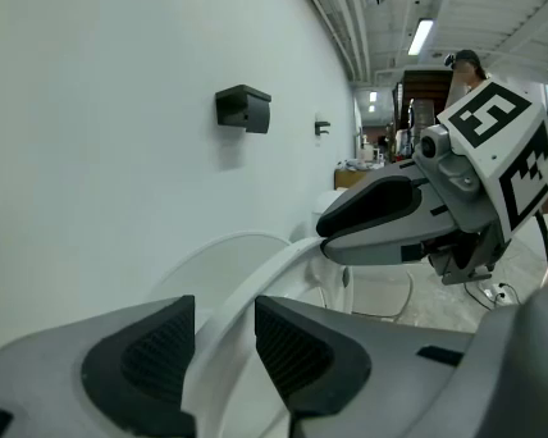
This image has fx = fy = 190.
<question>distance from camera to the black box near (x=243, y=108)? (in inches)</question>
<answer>19.2in</answer>
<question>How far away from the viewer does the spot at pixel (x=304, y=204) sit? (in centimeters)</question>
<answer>135.5cm</answer>
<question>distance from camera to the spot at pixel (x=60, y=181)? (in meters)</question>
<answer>0.195m</answer>
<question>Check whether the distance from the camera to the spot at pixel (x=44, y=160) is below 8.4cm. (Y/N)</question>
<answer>N</answer>
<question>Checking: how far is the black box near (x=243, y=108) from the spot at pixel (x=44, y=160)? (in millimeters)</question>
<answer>486mm</answer>
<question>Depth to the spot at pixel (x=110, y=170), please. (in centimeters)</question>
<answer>27.6cm</answer>
